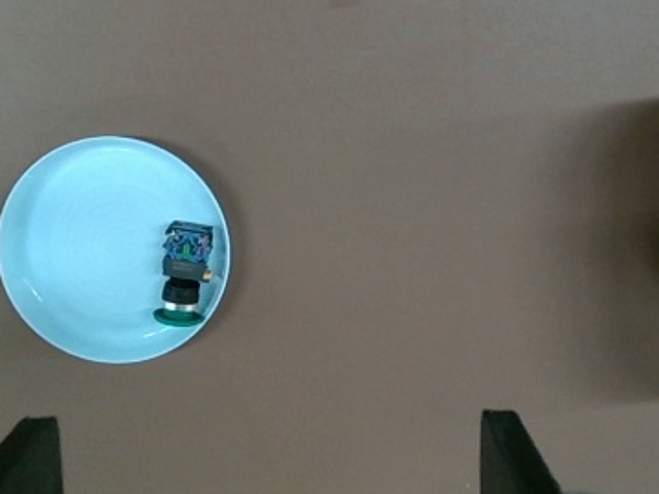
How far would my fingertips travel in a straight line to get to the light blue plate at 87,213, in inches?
17.7 inches
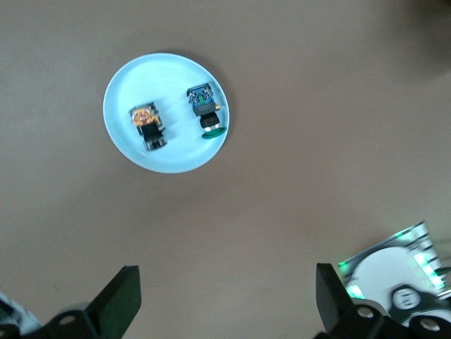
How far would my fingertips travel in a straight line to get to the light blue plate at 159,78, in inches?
13.8 inches
